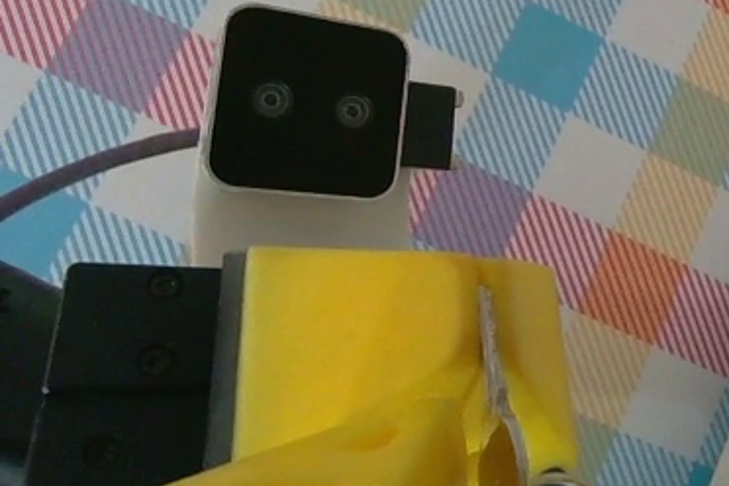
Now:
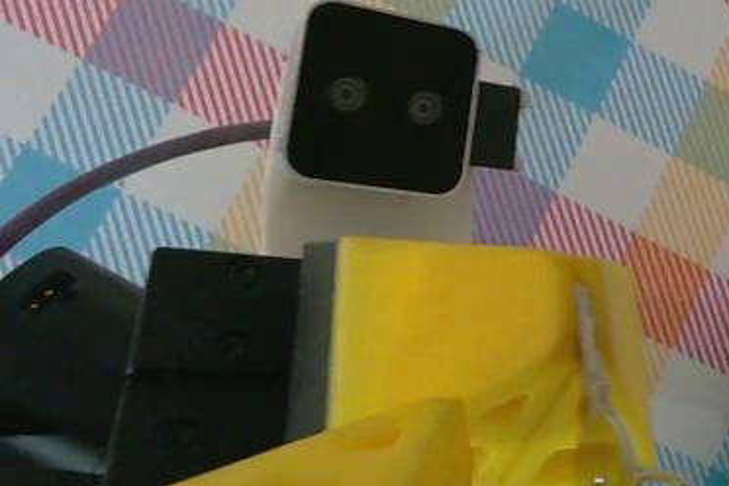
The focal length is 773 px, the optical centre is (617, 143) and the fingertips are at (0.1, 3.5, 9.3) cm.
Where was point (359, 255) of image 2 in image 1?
[265, 265]
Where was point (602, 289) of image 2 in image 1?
[507, 290]
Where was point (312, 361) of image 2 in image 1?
[226, 373]
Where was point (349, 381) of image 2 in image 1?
[256, 393]
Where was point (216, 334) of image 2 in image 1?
[138, 348]
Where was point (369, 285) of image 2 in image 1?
[275, 294]
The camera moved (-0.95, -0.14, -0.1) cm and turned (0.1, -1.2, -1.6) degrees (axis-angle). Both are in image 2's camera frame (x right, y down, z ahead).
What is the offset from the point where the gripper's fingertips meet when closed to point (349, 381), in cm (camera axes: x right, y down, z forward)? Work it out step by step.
Same point in image 1: (256, 393)
Lens distortion: small
Without the rotation = (256, 393) rotated by (-0.1, 1.2, 1.6) degrees = (269, 382)
Parallax in x = 269 − 349 = -80 px
Pixels from centre = 269 − 617 = -348 px
Depth = (focal length × move right − pixels from centre × move ahead) ÷ parallax = (773 × (-0.95) − (-348) × (-0.1)) ÷ (-80) = (-734.35 − 34.8) ÷ (-80) = -769.15 ÷ (-80) = 9.6 cm
Right of the camera = (x − centre x) × depth ÷ focal length = (349 − 617) × 9.6 ÷ 773 = -3.3 cm
Down from the camera = (y − centre y) × depth ÷ focal length = (381 − 143) × 9.6 ÷ 773 = 3.0 cm
Offset = (right, down, depth) − fingertips = (-3.3, 3.0, 9.6) − (0.1, 3.5, 9.3) = (-3.4, -0.5, 0.3) cm
Between the fingers? maybe
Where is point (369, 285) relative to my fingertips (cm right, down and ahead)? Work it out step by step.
Same point in image 1: (275, 294)
Lens distortion: small
Without the rotation = (275, 294) rotated by (-0.1, 1.2, 1.6) degrees = (290, 285)
Parallax in x = 290 − 369 = -79 px
Pixels from centre = 290 − 617 = -327 px
Depth = (focal length × move right − pixels from centre × move ahead) ÷ parallax = (773 × (-0.95) − (-327) × (-0.1)) ÷ (-79) = (-734.35 − 32.7) ÷ (-79) = -767.05 ÷ (-79) = 9.7 cm
Right of the camera = (x − centre x) × depth ÷ focal length = (369 − 617) × 9.7 ÷ 773 = -3.1 cm
Down from the camera = (y − centre y) × depth ÷ focal length = (285 − 143) × 9.7 ÷ 773 = 1.8 cm
Offset = (right, down, depth) − fingertips = (-3.1, 1.8, 9.7) − (0.1, 3.5, 9.3) = (-3.2, -1.7, 0.4) cm
Between the fingers? maybe
